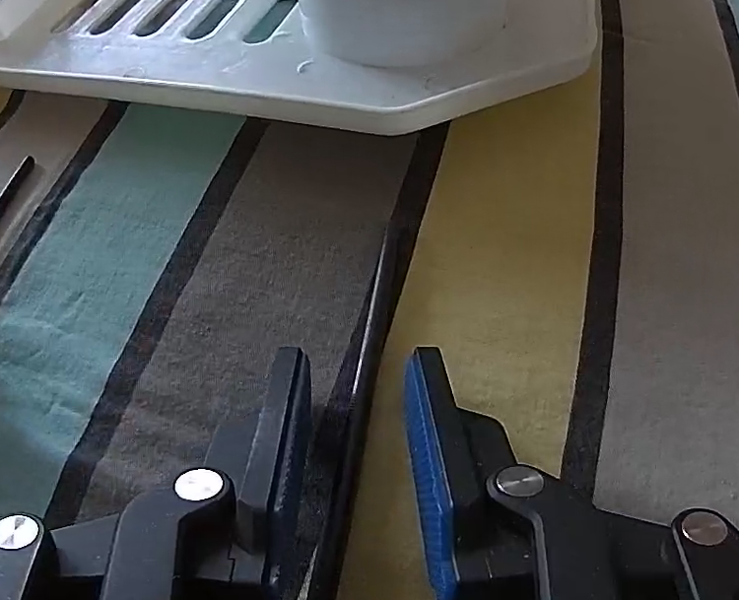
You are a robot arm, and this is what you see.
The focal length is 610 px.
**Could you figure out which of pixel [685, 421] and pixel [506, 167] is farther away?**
pixel [506, 167]

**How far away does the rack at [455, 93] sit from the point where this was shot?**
about 5.8 inches

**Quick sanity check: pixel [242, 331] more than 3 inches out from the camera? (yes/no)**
yes

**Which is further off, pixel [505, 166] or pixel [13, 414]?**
pixel [505, 166]

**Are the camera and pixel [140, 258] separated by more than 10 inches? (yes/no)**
no

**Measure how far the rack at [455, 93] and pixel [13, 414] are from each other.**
about 5.4 inches

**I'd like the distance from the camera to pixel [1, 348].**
about 5.5 inches

